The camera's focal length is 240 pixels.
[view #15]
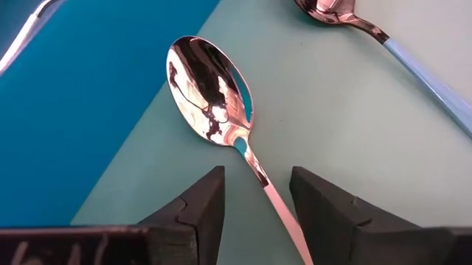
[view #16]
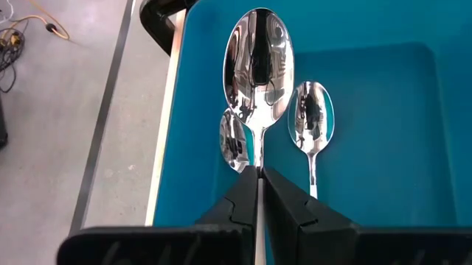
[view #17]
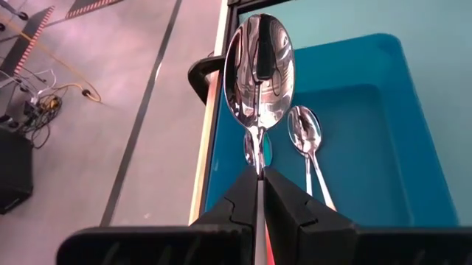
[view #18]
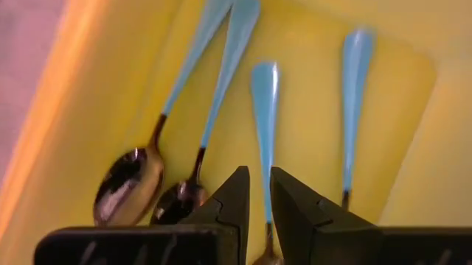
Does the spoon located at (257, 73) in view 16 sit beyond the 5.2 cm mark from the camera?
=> Yes
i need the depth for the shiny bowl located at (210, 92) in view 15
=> 10.5 cm
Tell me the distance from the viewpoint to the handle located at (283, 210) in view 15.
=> 10.2 cm
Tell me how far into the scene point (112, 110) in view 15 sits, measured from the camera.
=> 10.4 cm
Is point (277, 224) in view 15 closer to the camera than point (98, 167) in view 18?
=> Yes
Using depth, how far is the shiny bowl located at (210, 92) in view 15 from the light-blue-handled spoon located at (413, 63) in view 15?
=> 9.7 cm
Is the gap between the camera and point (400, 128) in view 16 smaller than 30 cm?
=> Yes
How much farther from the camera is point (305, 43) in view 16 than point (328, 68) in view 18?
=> 5.2 cm
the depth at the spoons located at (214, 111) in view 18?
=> 14.8 cm
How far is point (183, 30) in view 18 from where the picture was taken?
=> 14.7 cm
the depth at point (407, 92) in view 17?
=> 21.5 cm
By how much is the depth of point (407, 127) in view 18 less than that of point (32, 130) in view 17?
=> 194.5 cm
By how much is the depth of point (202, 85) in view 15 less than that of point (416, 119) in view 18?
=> 4.2 cm
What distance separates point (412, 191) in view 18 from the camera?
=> 14.7 cm
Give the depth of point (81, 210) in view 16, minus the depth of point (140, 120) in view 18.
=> 113.6 cm
